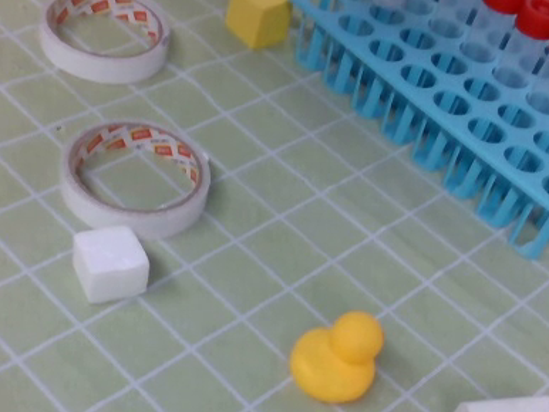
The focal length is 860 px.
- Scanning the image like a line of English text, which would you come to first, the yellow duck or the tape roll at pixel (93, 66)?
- The tape roll.
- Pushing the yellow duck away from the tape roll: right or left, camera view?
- Right.
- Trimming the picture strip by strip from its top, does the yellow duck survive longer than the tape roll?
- Yes.
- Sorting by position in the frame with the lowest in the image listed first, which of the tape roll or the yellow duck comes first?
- The yellow duck.
